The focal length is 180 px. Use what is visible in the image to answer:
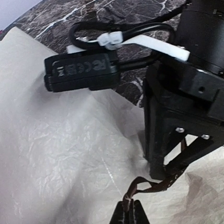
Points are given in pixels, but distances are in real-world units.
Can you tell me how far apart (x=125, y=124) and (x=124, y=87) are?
6.7 cm

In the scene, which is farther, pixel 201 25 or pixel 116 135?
pixel 116 135

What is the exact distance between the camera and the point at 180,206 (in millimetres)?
146

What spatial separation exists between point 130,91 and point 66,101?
9.3 cm

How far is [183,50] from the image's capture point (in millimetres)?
93

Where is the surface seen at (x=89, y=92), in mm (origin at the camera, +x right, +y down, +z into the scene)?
(-23, -19, 180)

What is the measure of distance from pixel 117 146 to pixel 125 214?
9.4 cm

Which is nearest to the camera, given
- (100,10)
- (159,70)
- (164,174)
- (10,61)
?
(159,70)

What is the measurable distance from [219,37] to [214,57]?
1.3 cm

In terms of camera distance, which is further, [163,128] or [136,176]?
[136,176]

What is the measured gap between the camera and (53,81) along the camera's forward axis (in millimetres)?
111

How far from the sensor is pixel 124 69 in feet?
0.38

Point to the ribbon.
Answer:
[145,185]

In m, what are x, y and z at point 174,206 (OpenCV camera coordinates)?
(0.058, 0.090, 0.147)

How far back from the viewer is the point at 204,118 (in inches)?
3.91

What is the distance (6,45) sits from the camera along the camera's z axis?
0.578ft

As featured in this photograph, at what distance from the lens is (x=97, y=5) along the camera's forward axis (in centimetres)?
36.3

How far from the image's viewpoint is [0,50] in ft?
0.56
